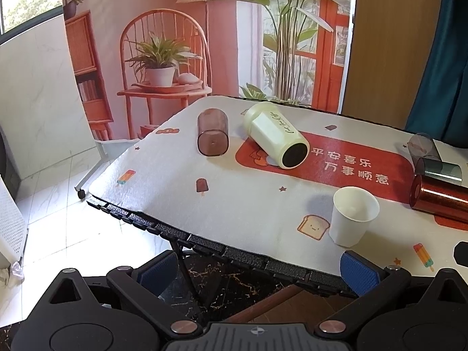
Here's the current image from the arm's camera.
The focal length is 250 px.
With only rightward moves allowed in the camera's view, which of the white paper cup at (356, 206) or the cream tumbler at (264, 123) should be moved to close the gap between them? the cream tumbler
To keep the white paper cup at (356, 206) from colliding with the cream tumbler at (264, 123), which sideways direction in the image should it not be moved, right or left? left
